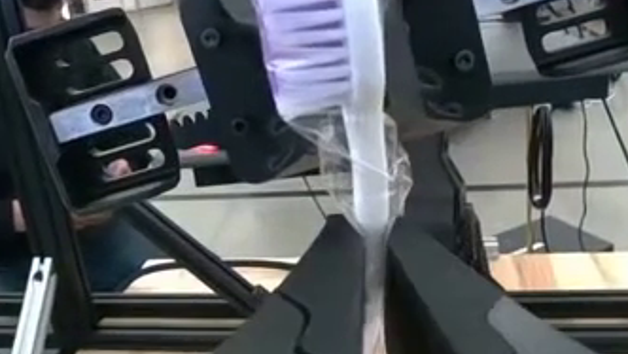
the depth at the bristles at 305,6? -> I'd say 3.9 in.
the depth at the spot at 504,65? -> I'd say 7.4 in.
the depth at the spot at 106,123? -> I'd say 7.1 in.
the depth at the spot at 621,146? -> I'd say 118.7 in.
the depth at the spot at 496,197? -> I'd say 108.8 in.
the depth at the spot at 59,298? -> I'd say 24.5 in.
